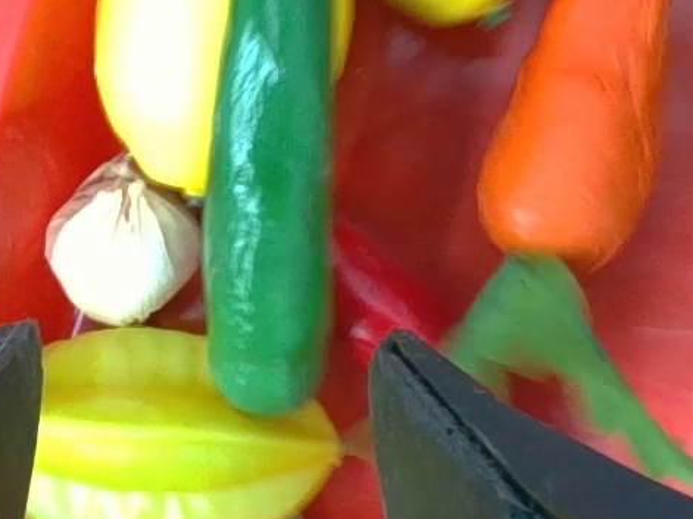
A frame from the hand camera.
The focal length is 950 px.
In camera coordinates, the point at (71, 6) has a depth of 9.4 inches.
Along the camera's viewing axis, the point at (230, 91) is 8.1 inches out.
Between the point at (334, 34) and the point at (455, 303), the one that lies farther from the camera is the point at (455, 303).
